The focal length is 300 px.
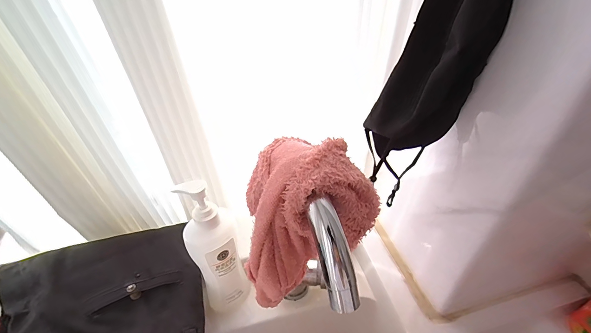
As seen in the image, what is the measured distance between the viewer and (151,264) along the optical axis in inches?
16.33

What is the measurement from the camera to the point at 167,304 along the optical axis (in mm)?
392

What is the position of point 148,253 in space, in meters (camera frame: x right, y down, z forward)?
(-0.204, 0.121, 0.419)

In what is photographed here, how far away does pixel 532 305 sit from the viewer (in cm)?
41.9

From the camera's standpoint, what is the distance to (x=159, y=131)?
39.4 centimetres

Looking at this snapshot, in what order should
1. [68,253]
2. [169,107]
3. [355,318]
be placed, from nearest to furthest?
[169,107], [68,253], [355,318]

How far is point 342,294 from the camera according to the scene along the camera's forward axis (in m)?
0.213

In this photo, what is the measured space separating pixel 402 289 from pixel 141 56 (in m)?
0.451

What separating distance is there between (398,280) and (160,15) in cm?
45.7

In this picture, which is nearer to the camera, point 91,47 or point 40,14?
point 40,14

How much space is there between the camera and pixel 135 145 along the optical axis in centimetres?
40.7

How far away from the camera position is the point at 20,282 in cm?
38.7

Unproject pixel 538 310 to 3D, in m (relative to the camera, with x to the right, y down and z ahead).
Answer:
(0.337, 0.199, 0.417)

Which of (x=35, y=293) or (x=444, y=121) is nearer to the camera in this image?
(x=444, y=121)

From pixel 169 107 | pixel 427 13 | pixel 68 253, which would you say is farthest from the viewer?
pixel 68 253

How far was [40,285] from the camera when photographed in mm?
385

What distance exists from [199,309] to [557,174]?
0.469 metres

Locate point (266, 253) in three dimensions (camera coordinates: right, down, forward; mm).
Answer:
(-24, 72, 248)

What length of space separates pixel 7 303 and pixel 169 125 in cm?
30.5

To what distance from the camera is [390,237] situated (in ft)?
1.640

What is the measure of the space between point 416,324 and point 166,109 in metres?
0.428

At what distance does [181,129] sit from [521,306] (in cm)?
53.1

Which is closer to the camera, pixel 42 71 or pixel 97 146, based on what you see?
pixel 42 71
